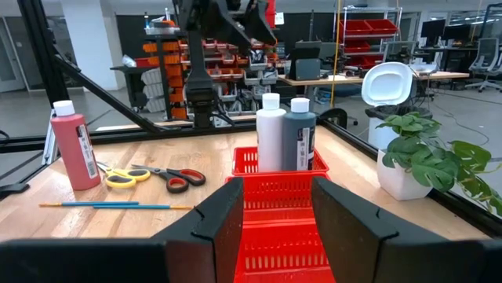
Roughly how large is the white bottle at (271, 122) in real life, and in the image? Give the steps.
Real size ≈ 12.2 cm
Edges: (271, 93), (271, 170)
Size in the image = 170 - 93 = 77 px
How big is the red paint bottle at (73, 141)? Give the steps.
Real size ≈ 16.3 cm
Edges: (62, 101), (87, 188)
Size in the image = √((87 - 62)² + (188 - 101)²) = 91 px
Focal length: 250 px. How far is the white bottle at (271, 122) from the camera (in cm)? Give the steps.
Distance = focal length · real size / size in the image = 250 · 12.2 / 77 = 39.6 cm
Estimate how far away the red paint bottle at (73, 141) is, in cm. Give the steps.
Distance = focal length · real size / size in the image = 250 · 16.3 / 91 = 44.8 cm
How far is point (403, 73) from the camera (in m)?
2.00
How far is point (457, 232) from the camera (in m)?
0.33
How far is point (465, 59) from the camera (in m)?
4.70
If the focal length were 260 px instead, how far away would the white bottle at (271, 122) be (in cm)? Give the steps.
Distance = focal length · real size / size in the image = 260 · 12.2 / 77 = 41.2 cm
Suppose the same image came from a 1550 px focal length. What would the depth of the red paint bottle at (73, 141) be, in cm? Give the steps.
Distance = focal length · real size / size in the image = 1550 · 16.3 / 91 = 277.6 cm
